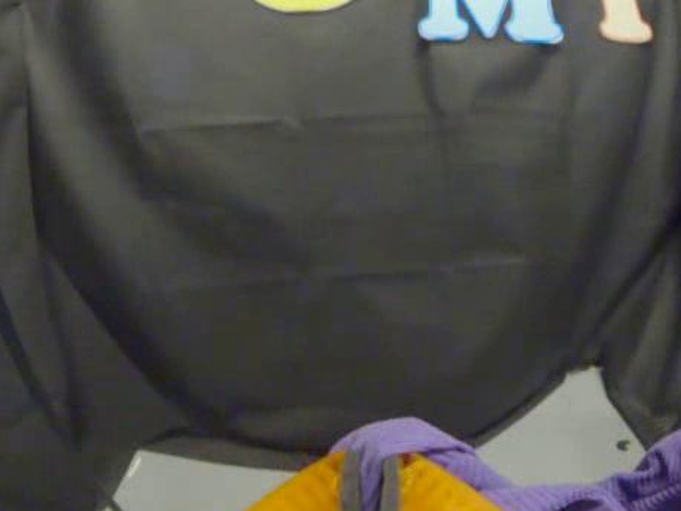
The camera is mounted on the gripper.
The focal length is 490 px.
**Question:** Could you tell me how far apart point <598, 404> and point <674, 353> really are?
**Answer:** I get 28.2 centimetres.

**Question:** Depth-wise, which is further back, point <598, 404> or point <324, 261>?
**Answer:** That's point <598, 404>.

**Question:** distance from camera to point <255, 315>?
**Answer:** Somewhere near 103.4 centimetres.

**Question:** Of point <380, 52> and point <674, 353>, which sits deeper in the scene?
**Answer:** Point <674, 353> is deeper.

